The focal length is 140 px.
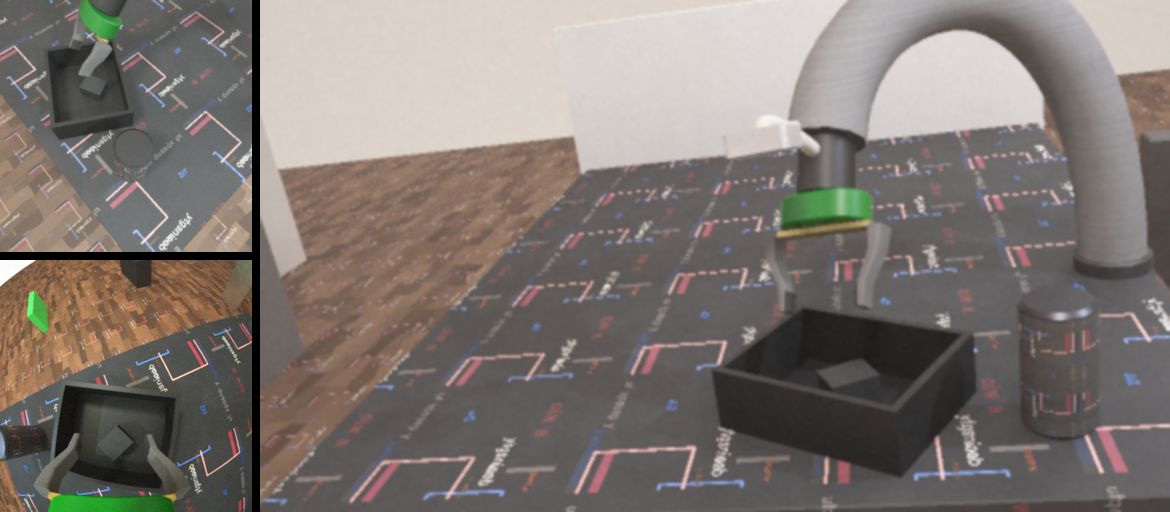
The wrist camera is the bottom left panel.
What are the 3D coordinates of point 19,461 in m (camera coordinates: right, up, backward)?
(-0.279, -0.207, -0.246)

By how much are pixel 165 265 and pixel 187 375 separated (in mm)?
1944

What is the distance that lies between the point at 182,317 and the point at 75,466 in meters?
1.287

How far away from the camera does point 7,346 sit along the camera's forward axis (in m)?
1.176

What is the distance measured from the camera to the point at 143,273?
0.999 m

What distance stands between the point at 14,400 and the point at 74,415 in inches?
47.98

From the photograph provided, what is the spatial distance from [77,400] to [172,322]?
109.3 centimetres

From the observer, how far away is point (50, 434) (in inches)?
10.27

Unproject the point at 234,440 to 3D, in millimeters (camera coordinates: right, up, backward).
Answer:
(248, -121, -226)

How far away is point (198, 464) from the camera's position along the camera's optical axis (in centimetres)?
22.3

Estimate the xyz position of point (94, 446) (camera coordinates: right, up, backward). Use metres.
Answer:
(-0.060, -0.121, -0.247)

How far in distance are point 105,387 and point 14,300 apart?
2693mm

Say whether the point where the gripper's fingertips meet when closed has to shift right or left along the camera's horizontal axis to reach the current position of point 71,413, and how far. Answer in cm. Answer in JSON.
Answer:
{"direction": "left", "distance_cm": 9.1}

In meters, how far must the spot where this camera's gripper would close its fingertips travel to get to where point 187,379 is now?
0.202

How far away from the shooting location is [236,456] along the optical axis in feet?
0.705

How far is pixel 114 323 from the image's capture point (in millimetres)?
1083

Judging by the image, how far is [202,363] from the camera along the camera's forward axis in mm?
272

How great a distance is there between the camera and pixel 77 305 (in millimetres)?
1186

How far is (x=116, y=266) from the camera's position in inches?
52.73

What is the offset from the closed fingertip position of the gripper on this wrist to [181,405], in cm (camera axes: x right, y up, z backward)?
(12.6, 2.6, -10.8)

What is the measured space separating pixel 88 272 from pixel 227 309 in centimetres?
179.3
